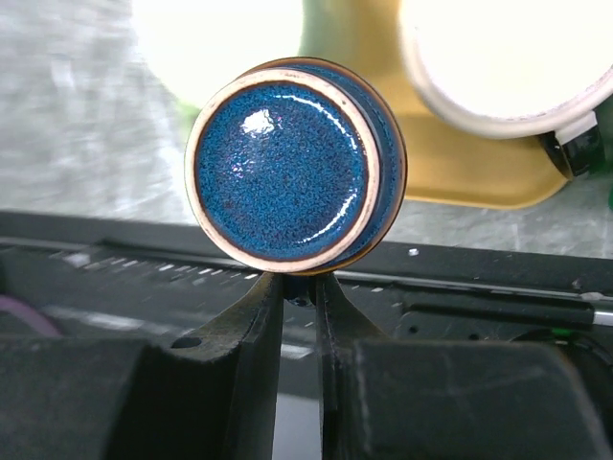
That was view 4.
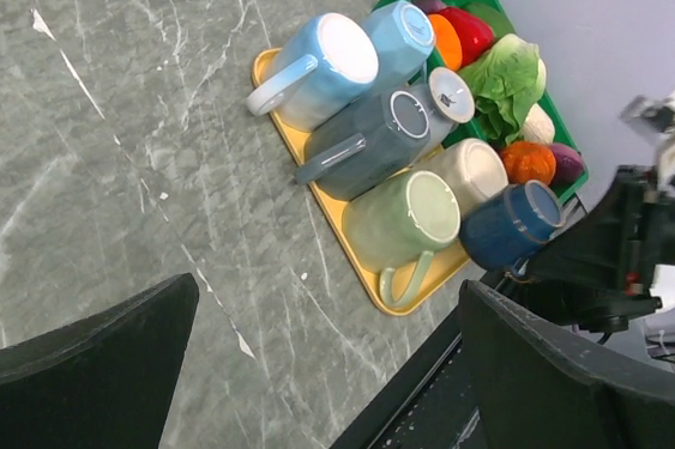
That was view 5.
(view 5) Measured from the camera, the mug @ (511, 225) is 41.9 centimeters away.
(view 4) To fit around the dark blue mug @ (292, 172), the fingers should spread 5.9 centimeters.
